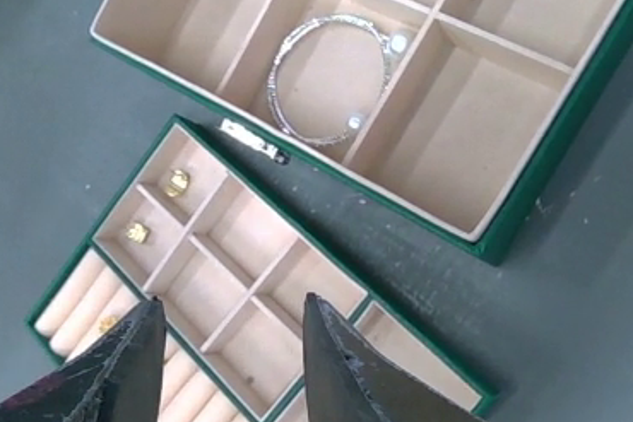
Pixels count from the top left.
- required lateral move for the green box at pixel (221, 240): Left.
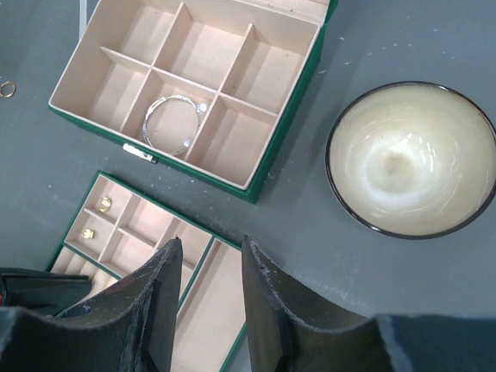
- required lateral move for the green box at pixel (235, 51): Right.
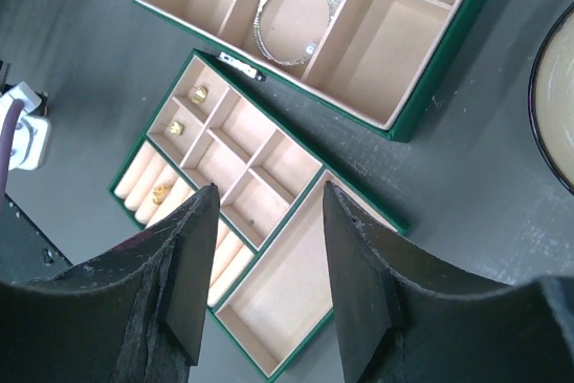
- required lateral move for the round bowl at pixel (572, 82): Right.
